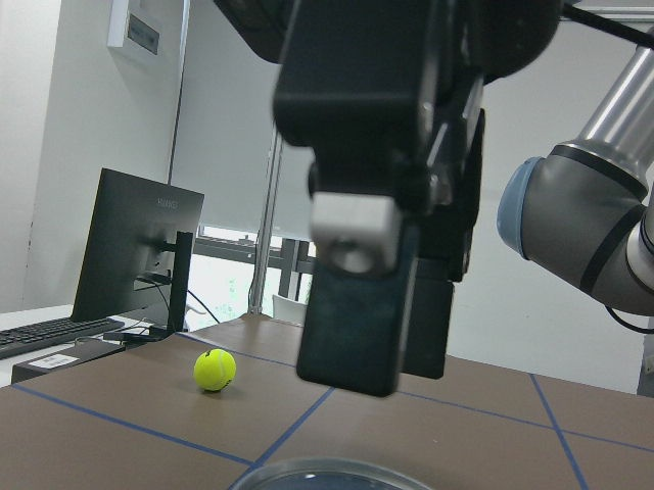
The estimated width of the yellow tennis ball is 7 centimetres.
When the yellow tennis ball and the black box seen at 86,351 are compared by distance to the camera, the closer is the yellow tennis ball.
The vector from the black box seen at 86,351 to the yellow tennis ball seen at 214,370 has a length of 39 centimetres.
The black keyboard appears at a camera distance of 119 centimetres.
